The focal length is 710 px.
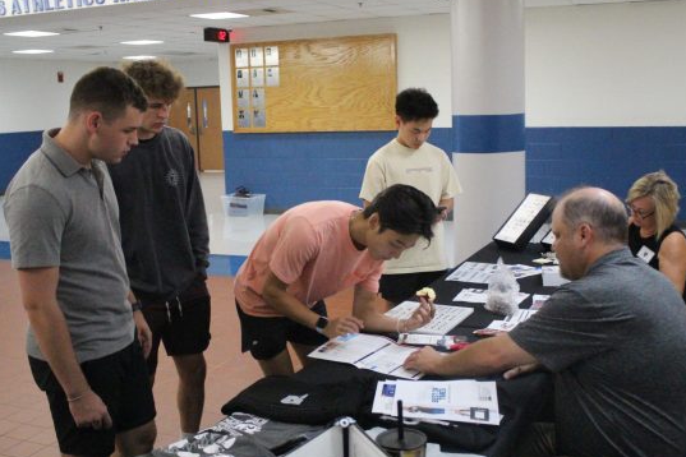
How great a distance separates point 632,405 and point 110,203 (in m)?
1.58

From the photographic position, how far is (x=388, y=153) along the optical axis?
379 cm

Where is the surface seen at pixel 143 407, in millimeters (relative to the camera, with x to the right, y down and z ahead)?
(-624, 562, 2229)

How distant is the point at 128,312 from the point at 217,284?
4.13 metres

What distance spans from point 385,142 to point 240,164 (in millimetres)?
2222

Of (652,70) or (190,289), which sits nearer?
(190,289)

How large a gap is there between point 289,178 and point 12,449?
6.81 meters

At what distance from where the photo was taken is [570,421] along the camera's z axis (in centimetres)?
196

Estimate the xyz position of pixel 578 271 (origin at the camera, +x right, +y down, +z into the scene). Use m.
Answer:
(0.67, 0.12, 2.02)

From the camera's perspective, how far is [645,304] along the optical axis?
1815mm

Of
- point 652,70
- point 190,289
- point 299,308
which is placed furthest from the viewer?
point 652,70

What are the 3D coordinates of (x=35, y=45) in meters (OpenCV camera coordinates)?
(-4.88, -2.91, 11.23)

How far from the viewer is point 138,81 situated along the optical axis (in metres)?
2.46

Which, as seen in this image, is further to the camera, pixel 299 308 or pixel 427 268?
pixel 427 268

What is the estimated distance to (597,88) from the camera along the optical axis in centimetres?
814

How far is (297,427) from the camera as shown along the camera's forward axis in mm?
1759

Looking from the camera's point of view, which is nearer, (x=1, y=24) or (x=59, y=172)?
(x=59, y=172)

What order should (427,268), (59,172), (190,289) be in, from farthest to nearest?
1. (427,268)
2. (190,289)
3. (59,172)

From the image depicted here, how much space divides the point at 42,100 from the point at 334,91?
7421 mm

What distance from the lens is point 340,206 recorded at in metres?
2.45

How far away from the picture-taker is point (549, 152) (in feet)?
27.9

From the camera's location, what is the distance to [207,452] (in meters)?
1.59

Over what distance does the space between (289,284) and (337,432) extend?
1.12 meters
